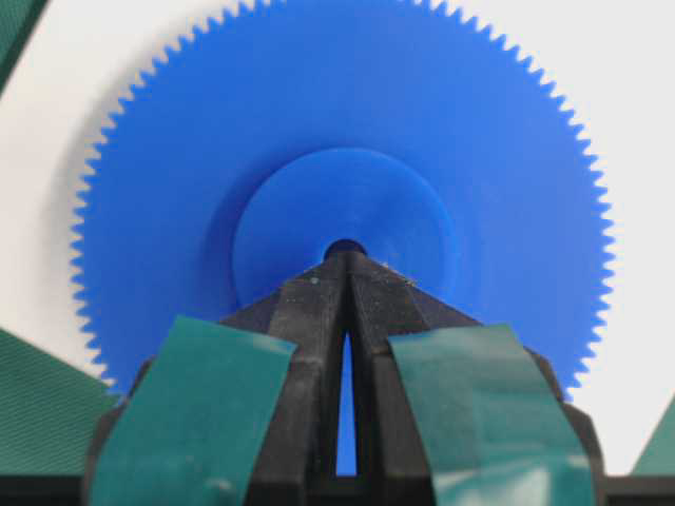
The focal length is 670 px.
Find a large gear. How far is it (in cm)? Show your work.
Pixel: (293, 79)
Endpoints: (82, 196), (603, 191)
Size in the image = sqrt((603 - 82)^2 + (196 - 191)^2) = 521 px
True size: about 14.6 cm
Distance from the camera = focal length * true size / size in the image = 670 * 14.6 / 521 = 18.8 cm
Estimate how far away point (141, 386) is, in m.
0.076
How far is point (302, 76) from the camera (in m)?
0.187
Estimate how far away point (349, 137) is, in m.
0.188
